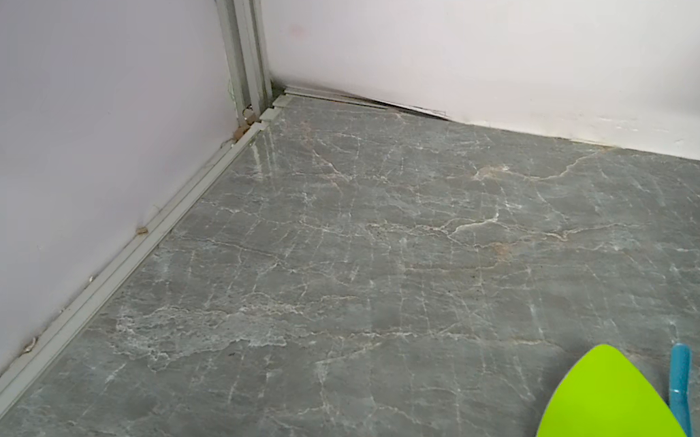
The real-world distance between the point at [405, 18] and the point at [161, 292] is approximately 30 cm.
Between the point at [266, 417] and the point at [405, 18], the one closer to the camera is the point at [266, 417].
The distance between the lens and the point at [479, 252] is 30 cm.
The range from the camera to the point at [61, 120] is 31 cm.
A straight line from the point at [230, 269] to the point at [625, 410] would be 23 cm long.
